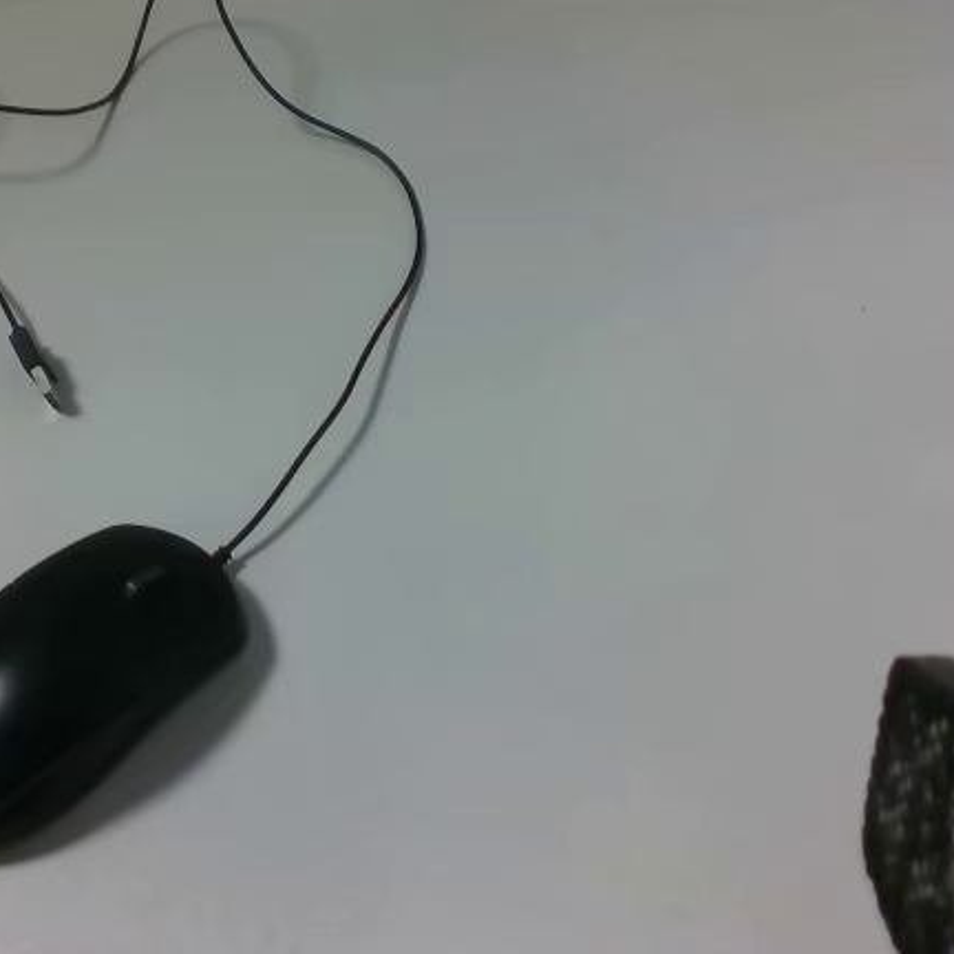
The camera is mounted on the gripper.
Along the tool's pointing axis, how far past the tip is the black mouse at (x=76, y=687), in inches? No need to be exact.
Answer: 8 inches
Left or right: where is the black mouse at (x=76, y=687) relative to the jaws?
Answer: Left
